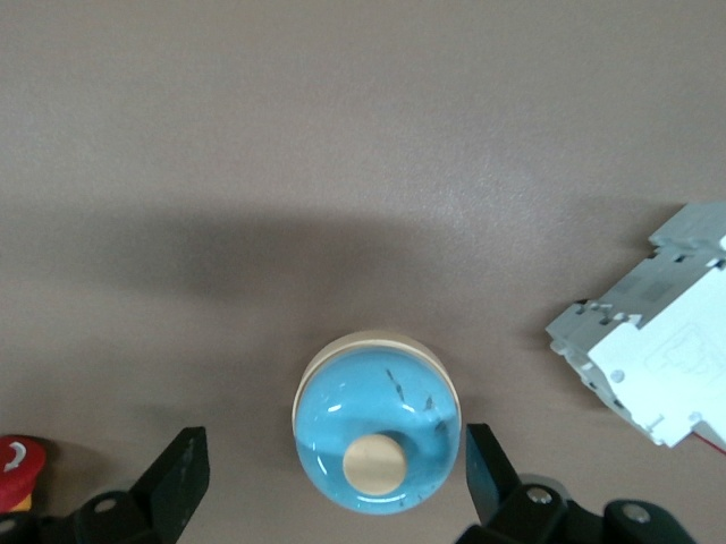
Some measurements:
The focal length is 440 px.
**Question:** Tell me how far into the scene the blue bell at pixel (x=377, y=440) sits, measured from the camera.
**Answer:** 5.4 inches

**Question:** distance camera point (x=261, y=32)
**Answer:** 6.2 inches

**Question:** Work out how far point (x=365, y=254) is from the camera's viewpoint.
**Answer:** 6.5 inches

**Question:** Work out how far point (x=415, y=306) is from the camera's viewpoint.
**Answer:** 6.6 inches

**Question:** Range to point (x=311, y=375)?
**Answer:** 6.2 inches

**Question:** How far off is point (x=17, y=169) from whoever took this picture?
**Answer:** 6.4 inches

